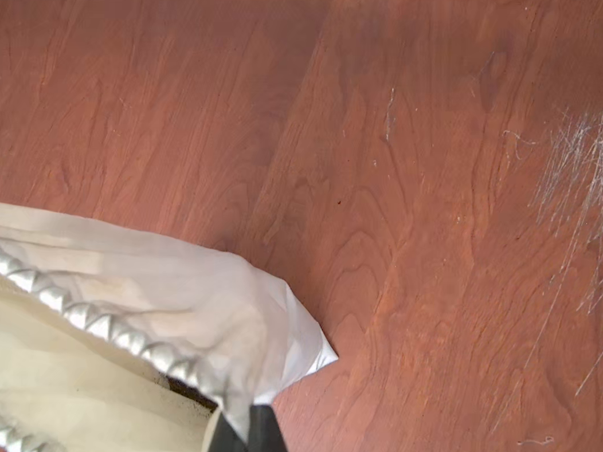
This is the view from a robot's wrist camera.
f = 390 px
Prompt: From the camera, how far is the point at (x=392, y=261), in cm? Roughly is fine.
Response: 38 cm

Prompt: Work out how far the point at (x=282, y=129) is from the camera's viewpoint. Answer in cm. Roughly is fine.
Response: 42 cm

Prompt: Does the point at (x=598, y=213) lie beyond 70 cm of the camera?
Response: nope

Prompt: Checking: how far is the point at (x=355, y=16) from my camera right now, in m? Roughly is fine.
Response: 0.43 m

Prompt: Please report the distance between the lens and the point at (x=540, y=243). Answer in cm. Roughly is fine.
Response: 37 cm

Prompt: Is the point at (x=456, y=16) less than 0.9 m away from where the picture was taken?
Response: yep

